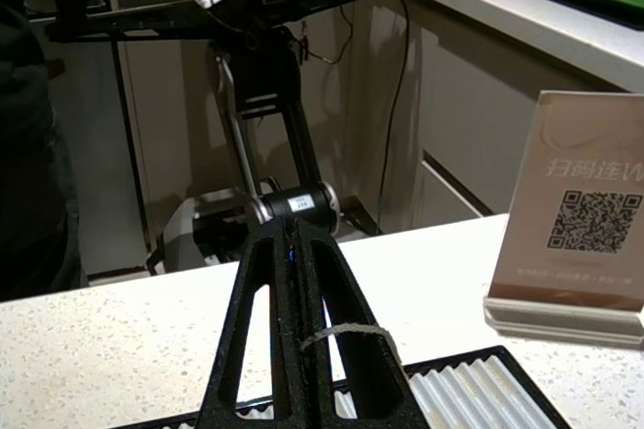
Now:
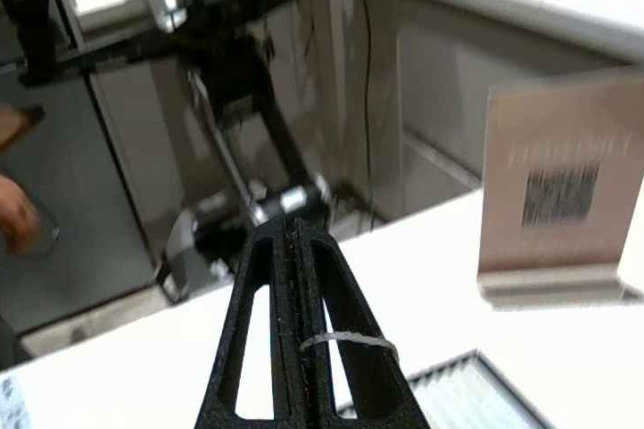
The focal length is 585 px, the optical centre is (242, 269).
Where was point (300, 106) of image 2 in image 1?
[323, 113]
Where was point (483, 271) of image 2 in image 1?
[493, 294]
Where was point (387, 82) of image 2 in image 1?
[416, 103]
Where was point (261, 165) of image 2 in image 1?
[274, 166]
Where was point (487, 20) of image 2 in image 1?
[529, 55]
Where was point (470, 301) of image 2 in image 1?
[474, 322]
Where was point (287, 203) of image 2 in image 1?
[294, 204]
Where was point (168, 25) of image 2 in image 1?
[206, 0]
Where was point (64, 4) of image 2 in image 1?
out of view
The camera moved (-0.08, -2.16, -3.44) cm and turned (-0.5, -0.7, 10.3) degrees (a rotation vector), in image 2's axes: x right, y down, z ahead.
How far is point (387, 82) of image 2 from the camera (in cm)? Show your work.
In image 1: (416, 103)
Lens distortion: small
Corrected for the turn = (416, 103) rotated by (0.5, 0.7, -10.3) degrees = (391, 68)
Parallax in y = 68 - 82 = -14 px
Pixels from centre = 68 - 269 = -201 px
Depth = (focal length * move down - pixels from centre * move ahead) / parallax = (585 * (-2.16) - (-201) * (-3.44)) / (-14) = (-1263.6 - 691.44) / (-14) = -1955.04 / (-14) = 139.6 cm
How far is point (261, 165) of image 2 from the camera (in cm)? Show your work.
In image 1: (274, 166)
Lens distortion: small
Corrected for the turn = (274, 166) rotated by (0.5, 0.7, -10.3) degrees = (262, 156)
Parallax in y = 156 - 165 = -9 px, too small to triangulate
Estimated depth ~ 175.9 cm
